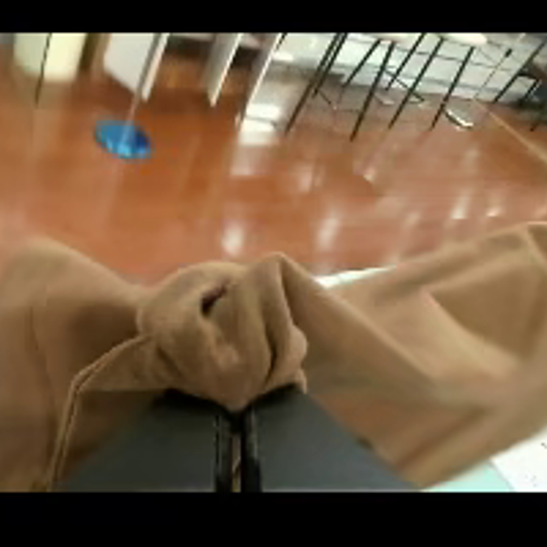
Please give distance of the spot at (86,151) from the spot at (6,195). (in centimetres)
49.8 centimetres.
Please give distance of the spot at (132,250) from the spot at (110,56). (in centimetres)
116.7 centimetres.
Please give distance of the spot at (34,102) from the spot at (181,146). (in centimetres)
69.9 centimetres.
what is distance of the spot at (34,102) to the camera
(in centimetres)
292.9 centimetres.
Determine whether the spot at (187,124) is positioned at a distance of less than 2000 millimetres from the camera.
No.
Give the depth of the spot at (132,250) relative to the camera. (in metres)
2.471 metres.
